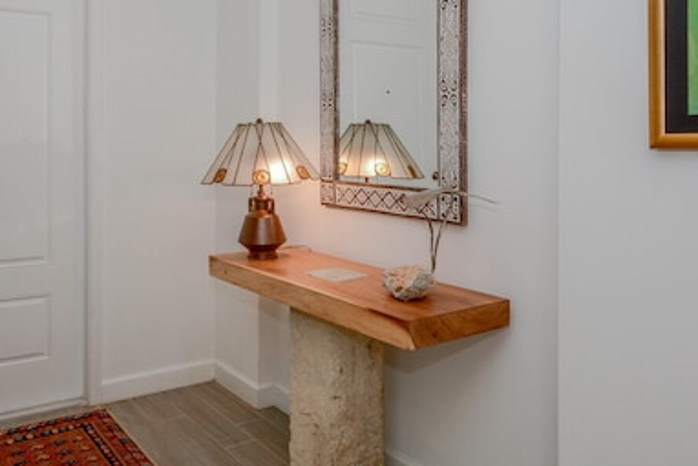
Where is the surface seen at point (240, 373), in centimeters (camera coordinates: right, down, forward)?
(-55, 71, 347)

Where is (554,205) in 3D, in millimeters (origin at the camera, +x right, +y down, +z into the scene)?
(574, -77, 2051)

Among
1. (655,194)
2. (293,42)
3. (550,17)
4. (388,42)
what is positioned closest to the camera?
(655,194)

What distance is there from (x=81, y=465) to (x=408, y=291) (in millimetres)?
1549

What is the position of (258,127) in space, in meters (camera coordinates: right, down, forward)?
(-0.37, -0.44, 2.83)

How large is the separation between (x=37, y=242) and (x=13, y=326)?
0.41 meters

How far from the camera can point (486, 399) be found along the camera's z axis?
230cm

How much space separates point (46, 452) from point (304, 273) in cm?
133

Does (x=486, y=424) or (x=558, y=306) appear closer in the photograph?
(x=558, y=306)

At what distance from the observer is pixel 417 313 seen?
1.98 metres

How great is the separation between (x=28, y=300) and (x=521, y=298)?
2258 millimetres

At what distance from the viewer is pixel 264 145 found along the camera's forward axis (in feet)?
9.23

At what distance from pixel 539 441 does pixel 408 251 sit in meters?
0.78

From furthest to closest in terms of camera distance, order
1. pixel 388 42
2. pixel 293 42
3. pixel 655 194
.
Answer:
pixel 293 42
pixel 388 42
pixel 655 194

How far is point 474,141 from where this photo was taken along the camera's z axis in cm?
230

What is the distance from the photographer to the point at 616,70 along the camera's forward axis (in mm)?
1781

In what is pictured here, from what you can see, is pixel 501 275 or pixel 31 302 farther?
pixel 31 302

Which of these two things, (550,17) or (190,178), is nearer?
(550,17)

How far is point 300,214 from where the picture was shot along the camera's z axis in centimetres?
315

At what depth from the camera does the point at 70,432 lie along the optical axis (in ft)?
9.61

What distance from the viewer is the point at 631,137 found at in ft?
5.76

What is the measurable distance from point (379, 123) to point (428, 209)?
44 cm

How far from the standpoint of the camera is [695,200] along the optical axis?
5.38 ft
